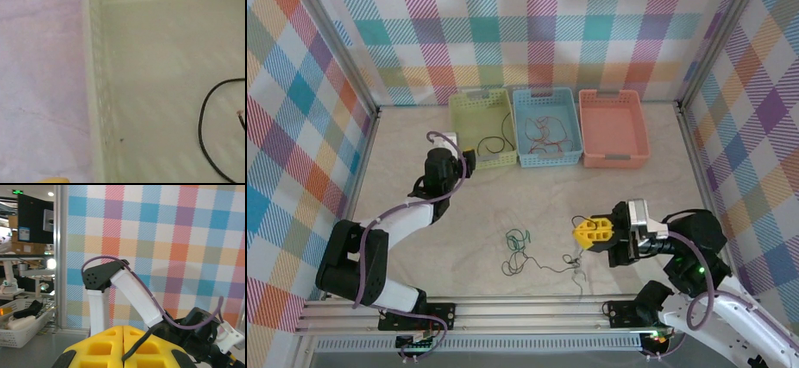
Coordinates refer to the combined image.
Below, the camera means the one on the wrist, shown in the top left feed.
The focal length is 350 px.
**Question:** How much more depth does the spot at column 5, row 110 have than the green basket at column 91, row 74?
**Answer:** Around 9.3 cm deeper.

**Question:** How much more depth does the spot at column 5, row 15 have than the spot at column 138, row 101?
**Answer:** Around 9.2 cm deeper.

**Question:** How much more depth does the spot at column 125, row 23 have than the spot at column 181, row 128?
**Answer:** Around 8.6 cm deeper.

**Question:** What is the depth value of the spot at column 169, row 142?
**Answer:** Estimated at 27.6 cm.

**Question:** At what distance from the camera does the spot at column 192, row 166 appear?
**Answer:** It's about 26.1 cm away.

**Question:** Measure how far the spot at column 181, row 128 and the green basket at column 91, row 74 are from each other.
**Answer:** Somewhere around 10.0 cm.

